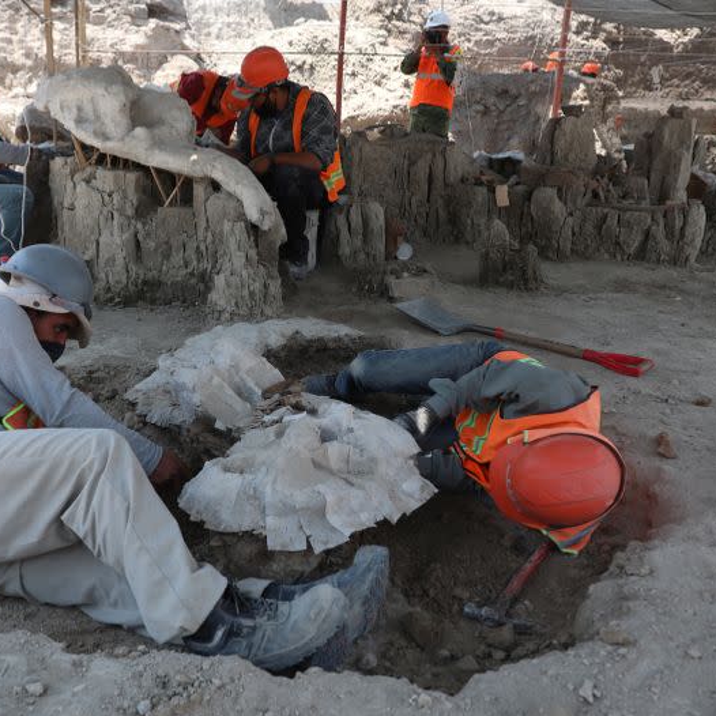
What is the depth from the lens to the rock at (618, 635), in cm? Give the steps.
Edge pixels: (597, 635), (634, 639)
Real size across the line of sight ≈ 10.1 cm
Apparent size = sqrt((634 - 597)^2 + (639 - 635)^2) = 37 px
Focal length ≈ 780 px
Distance = focal length * real size / apparent size = 780 * 10.1 / 37 = 212.9 cm
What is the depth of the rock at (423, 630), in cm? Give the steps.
Edge pixels: (423, 610), (423, 650)
Real size across the line of sight ≈ 13.1 cm
Apparent size = 650 - 610 = 40 px
Distance = focal length * real size / apparent size = 780 * 13.1 / 40 = 255.4 cm
